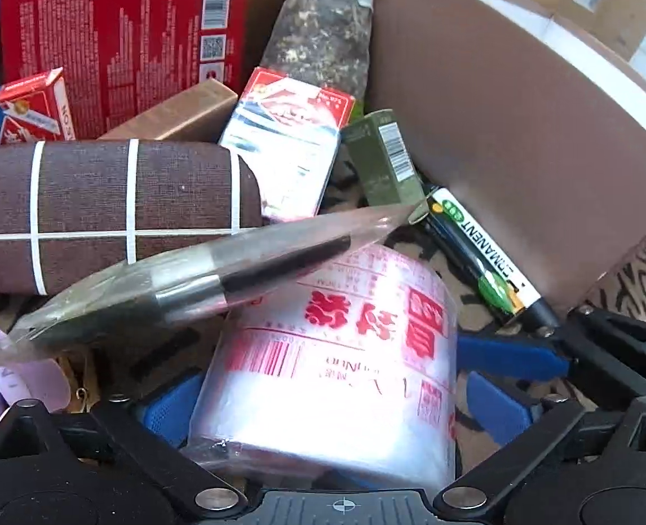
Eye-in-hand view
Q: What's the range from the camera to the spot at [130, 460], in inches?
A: Roughly 2.7 in
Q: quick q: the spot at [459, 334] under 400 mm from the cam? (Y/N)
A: Y
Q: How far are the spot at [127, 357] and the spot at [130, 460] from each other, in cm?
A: Roughly 9.2 cm
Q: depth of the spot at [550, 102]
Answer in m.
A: Roughly 0.180 m
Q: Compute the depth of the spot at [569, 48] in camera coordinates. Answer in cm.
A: Roughly 39.6 cm
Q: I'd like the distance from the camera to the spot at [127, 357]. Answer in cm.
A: Roughly 15.3 cm
